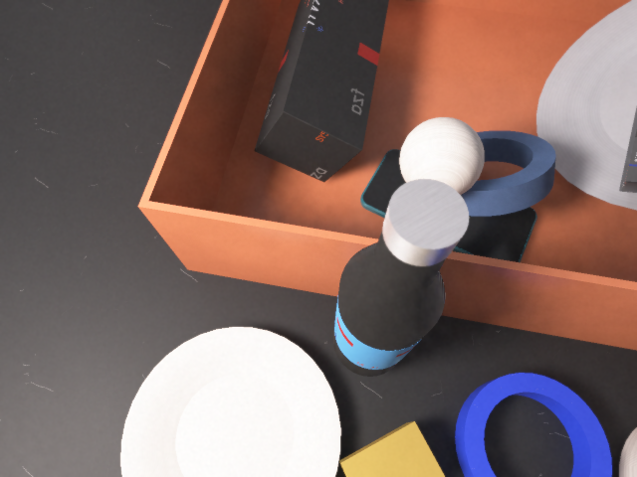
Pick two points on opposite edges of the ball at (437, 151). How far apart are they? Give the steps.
Actual span ≈ 5.8 cm
Edges: (403, 144), (483, 162)
Span in the image = sqrt((483 - 403)^2 + (162 - 144)^2) = 82 px
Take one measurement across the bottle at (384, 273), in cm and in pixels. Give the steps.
Actual span ≈ 5.3 cm
Edges: (348, 263), (444, 291)
Span in the image = sqrt((444 - 348)^2 + (291 - 263)^2) = 100 px
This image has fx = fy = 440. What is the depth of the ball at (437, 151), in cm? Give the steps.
Depth = focal length * actual span / span in the image = 440 * 5.8 / 82 = 31.1 cm
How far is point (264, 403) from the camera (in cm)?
34.9
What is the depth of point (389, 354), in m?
0.267
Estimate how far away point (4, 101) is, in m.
0.487
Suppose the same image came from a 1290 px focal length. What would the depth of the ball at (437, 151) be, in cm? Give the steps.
Depth = focal length * actual span / span in the image = 1290 * 5.8 / 82 = 91.2 cm
